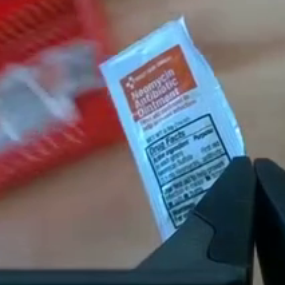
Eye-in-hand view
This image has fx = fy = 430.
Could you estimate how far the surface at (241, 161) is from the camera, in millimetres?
101
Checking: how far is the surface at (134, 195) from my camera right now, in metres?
0.218
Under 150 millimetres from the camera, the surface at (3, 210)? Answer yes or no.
no
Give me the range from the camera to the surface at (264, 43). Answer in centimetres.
21.2
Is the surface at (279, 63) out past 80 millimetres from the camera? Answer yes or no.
yes
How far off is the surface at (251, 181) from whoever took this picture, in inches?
3.5
